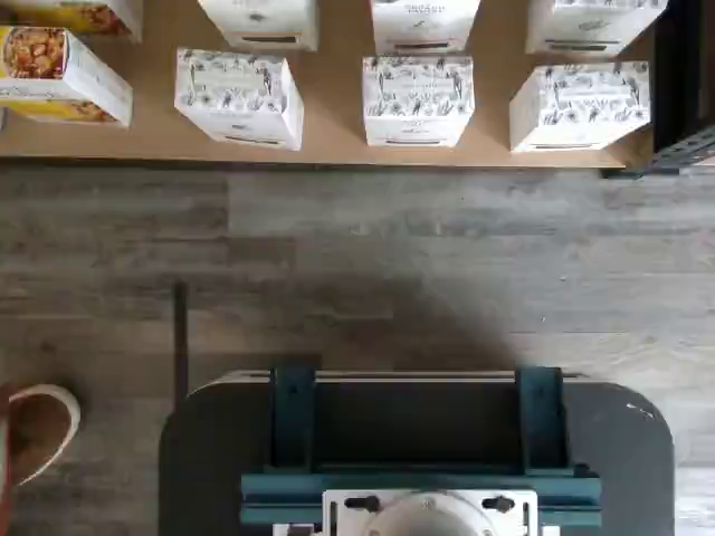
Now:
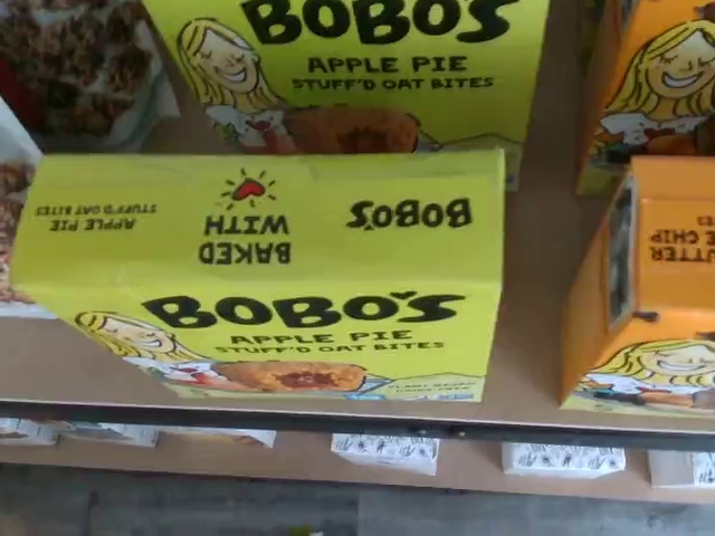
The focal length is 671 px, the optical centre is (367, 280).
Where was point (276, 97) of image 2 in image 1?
out of view
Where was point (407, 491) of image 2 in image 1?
[277, 174]
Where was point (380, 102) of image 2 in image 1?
out of view
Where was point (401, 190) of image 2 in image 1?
out of view
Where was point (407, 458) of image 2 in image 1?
[256, 113]
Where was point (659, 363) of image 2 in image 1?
out of view
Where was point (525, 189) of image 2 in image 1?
out of view
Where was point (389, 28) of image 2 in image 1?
out of view
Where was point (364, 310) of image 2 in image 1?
out of view
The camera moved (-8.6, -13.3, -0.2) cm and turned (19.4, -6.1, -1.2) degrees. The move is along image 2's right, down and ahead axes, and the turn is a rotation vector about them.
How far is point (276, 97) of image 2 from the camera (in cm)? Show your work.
Same point in image 1: out of view, so can't triangulate
Estimated depth: about 30.6 cm
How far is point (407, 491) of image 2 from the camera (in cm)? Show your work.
Same point in image 1: (277, 174)
Lens distortion: small
Without the rotation = (277, 174) rotated by (-19.4, 6.1, 1.2) degrees = (349, 402)
Shift in y = 402 - 491 = -89 px
Pixels from centre = 402 - 280 = 122 px
Depth = (focal length * move down - pixels from centre * move ahead) / shift = (671 * (-13.3) - 122 * (-0.2)) / (-89) = (-8924.3 - (-24.4)) / (-89) = -8899.9 / (-89) = 100.0 cm
